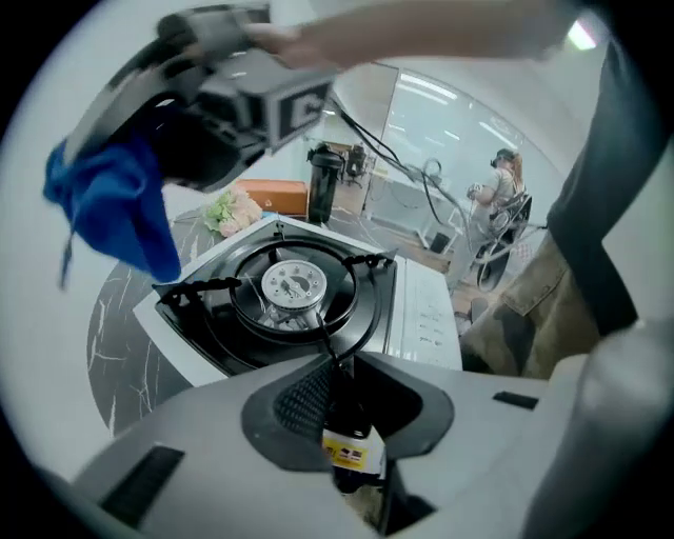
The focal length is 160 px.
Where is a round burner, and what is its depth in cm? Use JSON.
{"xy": [293, 285], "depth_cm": 16.7}
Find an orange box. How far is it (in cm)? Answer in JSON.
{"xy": [286, 197], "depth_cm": 45.4}
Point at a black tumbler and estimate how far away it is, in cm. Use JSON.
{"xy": [326, 163], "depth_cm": 35.9}
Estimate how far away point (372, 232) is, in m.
0.50
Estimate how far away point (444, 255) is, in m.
2.26
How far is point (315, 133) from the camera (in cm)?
169.6
